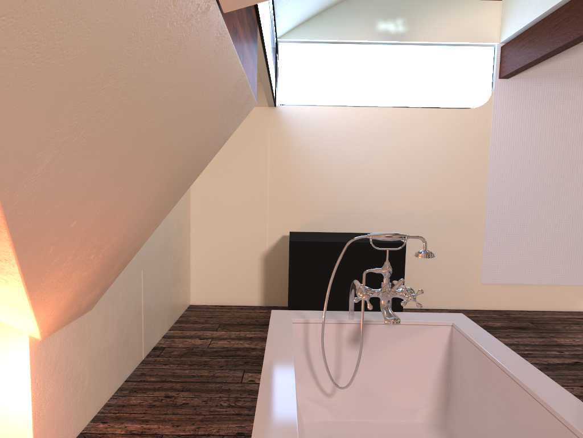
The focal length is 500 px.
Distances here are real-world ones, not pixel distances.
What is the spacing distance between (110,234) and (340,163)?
11.0 ft

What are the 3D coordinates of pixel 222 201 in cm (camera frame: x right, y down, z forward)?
(-66, -36, 482)

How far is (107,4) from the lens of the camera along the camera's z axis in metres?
0.73

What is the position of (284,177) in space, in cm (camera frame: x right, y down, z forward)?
(-7, -59, 480)

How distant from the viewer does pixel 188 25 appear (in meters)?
1.04

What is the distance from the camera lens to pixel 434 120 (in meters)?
4.75

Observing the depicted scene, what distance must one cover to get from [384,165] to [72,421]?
3.47 m

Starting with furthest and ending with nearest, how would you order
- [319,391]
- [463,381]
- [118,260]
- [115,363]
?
[115,363], [118,260], [319,391], [463,381]

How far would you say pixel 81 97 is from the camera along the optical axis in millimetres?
853

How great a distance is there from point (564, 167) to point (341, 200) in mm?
2129

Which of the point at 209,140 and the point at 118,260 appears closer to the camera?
the point at 209,140

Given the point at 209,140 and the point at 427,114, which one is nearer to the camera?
the point at 209,140

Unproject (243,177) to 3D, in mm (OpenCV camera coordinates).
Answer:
(-457, -584, 4795)

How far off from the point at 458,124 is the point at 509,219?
1.04 metres

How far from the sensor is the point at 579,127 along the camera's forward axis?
4.75m

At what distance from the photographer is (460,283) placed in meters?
4.92

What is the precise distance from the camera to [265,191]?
15.8 feet

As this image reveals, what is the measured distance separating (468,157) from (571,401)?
384 cm

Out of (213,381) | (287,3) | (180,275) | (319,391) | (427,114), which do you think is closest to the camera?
(319,391)

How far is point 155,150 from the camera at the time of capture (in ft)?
4.78

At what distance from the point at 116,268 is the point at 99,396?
0.80 meters

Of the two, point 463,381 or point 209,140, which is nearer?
point 463,381

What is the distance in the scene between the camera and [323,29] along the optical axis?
470 cm
